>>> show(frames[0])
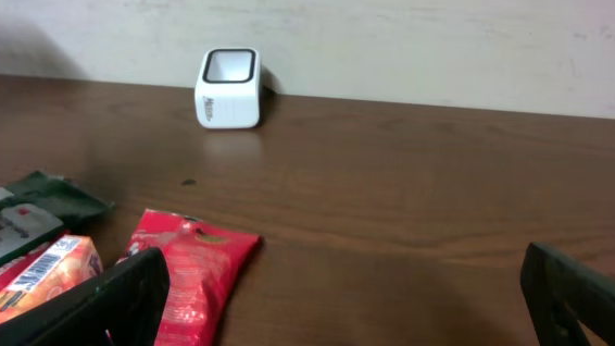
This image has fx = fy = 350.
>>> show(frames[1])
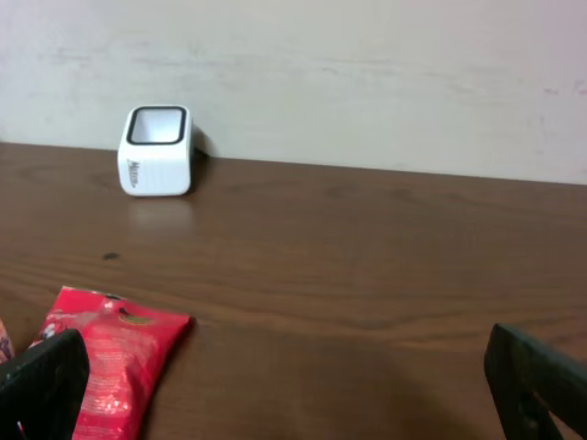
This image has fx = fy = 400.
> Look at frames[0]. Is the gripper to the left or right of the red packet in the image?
right
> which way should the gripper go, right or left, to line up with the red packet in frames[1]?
left
